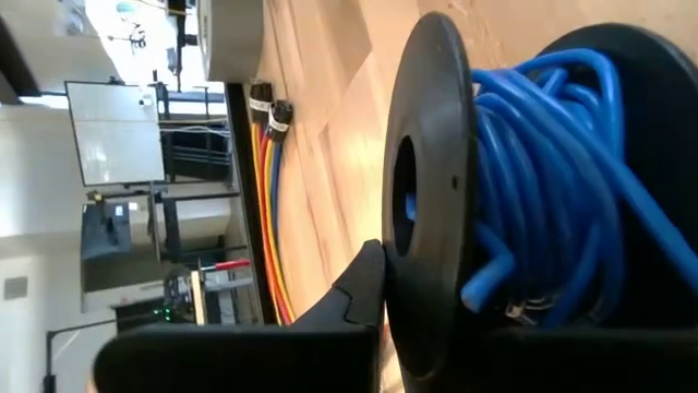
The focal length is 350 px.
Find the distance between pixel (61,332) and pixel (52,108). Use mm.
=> Approximately 2371 millimeters.
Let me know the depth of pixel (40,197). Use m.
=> Depth: 3.66 meters.
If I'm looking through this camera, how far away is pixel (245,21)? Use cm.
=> About 35 centimeters.
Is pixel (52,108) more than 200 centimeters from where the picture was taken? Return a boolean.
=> true
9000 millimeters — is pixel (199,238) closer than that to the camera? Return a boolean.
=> true
